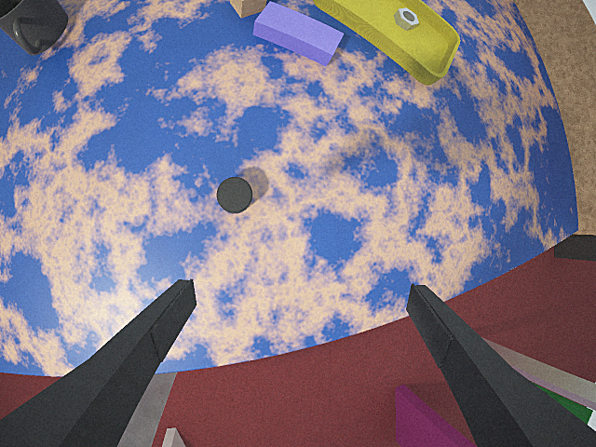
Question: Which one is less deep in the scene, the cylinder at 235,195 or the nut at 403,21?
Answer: the cylinder

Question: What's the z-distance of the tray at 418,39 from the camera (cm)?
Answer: 32.9 cm

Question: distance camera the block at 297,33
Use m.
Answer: 0.265 m

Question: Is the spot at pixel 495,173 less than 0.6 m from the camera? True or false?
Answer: true

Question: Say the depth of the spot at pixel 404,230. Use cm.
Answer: 32.0 cm

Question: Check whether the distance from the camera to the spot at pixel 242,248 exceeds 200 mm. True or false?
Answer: true

